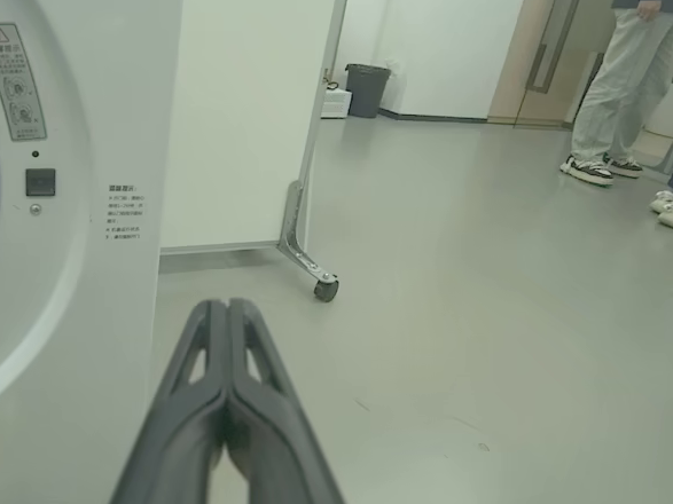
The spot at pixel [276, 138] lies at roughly 4 feet from the camera.
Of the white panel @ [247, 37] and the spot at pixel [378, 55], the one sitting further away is the spot at pixel [378, 55].
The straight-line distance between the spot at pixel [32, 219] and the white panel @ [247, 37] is 3 feet.
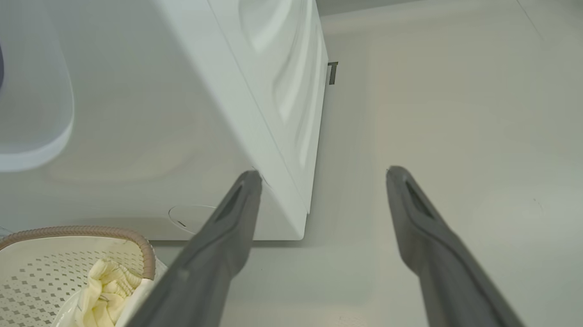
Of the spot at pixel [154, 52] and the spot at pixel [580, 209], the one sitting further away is the spot at pixel [580, 209].
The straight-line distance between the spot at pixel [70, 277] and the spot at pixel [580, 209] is 2 feet.
